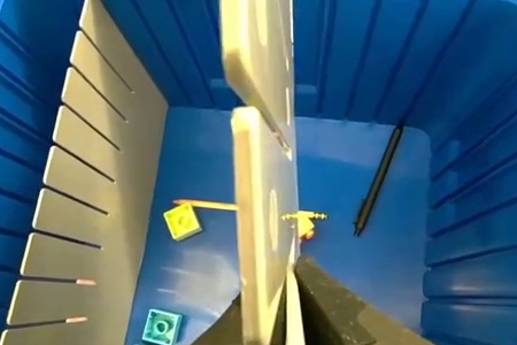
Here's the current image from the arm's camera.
The width across the yellow block at (183, 223) works out to 2.4 centimetres.
The vector from the green block at (162, 321) to the yellow block at (183, 223) has a length of 7.5 centimetres.
